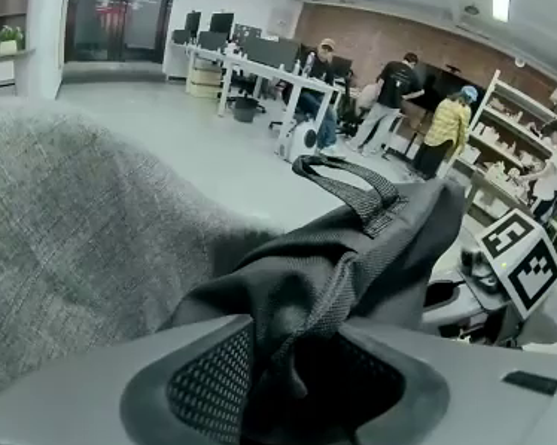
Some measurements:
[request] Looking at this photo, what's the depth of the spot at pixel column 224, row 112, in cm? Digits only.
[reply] 275.1
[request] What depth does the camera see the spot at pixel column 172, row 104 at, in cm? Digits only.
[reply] 252.9
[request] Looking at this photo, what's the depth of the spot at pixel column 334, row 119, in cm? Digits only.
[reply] 231.6
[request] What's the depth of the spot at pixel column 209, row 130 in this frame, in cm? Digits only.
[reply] 217.4
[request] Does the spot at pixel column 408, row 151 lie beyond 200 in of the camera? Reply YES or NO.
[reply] NO.
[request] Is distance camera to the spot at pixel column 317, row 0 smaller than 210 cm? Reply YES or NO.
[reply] NO.
